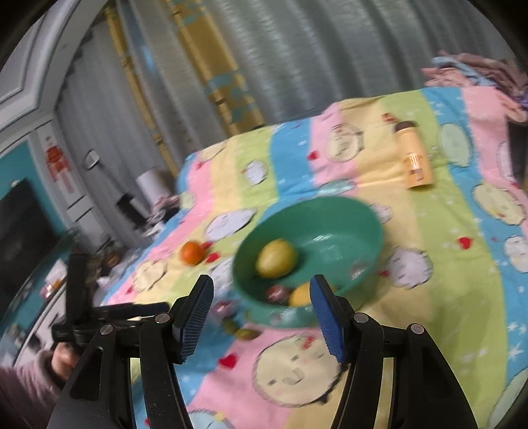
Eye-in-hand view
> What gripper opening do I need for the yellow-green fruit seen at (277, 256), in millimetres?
About 67 millimetres.
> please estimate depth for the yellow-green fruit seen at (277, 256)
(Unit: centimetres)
Roughly 30.1 centimetres from the viewpoint.
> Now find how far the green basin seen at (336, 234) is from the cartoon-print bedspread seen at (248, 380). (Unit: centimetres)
It's about 25.5 centimetres.
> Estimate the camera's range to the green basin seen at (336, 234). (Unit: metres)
The green basin seen at (336, 234) sits about 0.322 metres away.
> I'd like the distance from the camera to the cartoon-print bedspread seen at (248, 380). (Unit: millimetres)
It's about 188 millimetres away.
